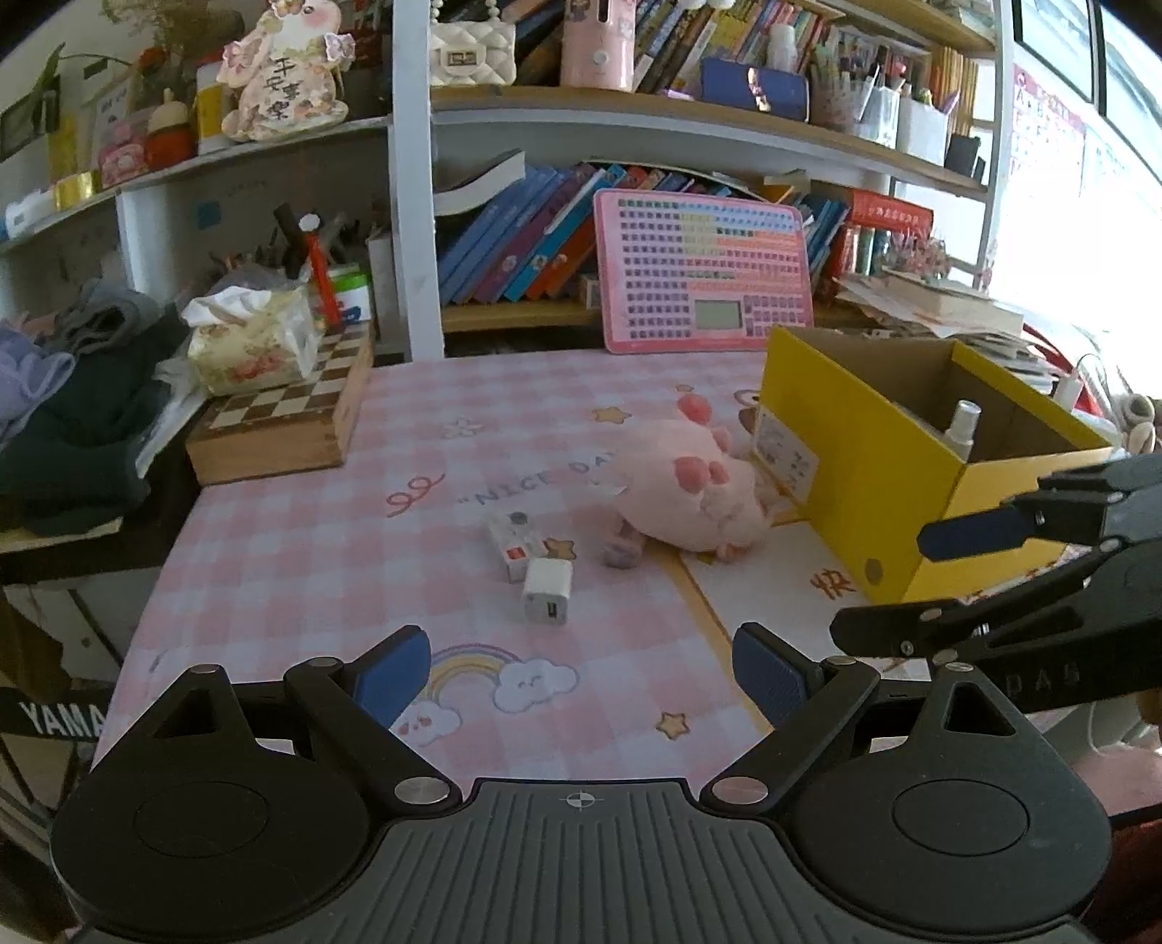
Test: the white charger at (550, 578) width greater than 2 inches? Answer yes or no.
no
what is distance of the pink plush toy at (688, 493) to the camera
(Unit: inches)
roughly 11.6 inches
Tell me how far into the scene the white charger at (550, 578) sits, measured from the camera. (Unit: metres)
roughly 0.298 metres
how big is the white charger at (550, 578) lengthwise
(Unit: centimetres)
roughly 3.7 centimetres
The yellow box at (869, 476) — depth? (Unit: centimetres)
roughly 31.2 centimetres
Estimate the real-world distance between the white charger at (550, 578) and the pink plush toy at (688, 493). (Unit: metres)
roughly 0.089 metres
